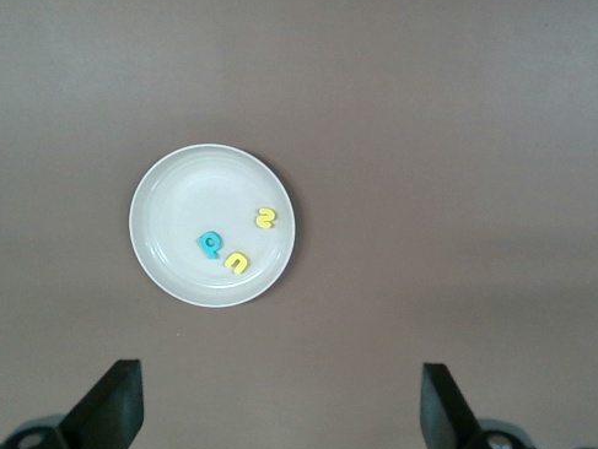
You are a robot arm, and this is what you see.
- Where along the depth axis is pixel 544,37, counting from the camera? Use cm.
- About 52.3 centimetres.
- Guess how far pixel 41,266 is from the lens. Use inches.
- About 24.4 inches.
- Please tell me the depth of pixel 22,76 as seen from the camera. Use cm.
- About 57.2 centimetres.
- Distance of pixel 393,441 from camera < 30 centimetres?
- Nope.
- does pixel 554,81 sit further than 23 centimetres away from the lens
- Yep.
